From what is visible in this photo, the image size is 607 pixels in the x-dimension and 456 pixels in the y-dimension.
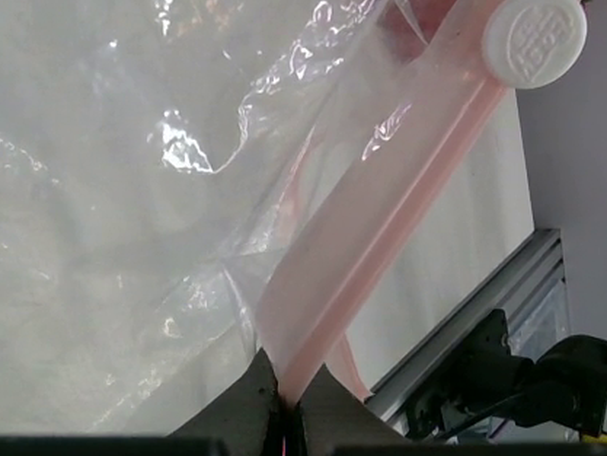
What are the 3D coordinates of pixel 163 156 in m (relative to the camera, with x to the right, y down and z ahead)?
(-0.084, -0.043, 0.342)

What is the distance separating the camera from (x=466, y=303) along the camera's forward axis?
60.3 centimetres

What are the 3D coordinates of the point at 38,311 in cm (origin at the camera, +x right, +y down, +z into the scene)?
(-13.1, 4.0, 27.3)

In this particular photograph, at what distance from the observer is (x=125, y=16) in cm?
31.8

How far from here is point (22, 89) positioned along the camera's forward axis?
0.271m

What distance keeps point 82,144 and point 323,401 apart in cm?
24.2

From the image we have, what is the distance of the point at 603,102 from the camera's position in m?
0.702

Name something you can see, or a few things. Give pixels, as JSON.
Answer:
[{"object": "clear thin plastic bag", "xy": [40, 139]}]

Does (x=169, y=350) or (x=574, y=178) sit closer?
(x=169, y=350)

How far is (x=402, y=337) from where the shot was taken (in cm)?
51.0

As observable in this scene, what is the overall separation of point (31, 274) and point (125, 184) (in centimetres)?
7.3

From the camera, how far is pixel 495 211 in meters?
0.652

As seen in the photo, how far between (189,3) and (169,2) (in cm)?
1.6

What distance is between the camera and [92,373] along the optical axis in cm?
29.8

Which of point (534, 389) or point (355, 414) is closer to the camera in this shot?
point (355, 414)

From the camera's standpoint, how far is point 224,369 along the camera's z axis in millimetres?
378

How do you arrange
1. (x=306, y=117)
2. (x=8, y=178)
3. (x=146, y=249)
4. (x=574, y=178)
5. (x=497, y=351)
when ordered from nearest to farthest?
(x=8, y=178), (x=146, y=249), (x=306, y=117), (x=497, y=351), (x=574, y=178)

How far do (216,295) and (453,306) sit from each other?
295 mm
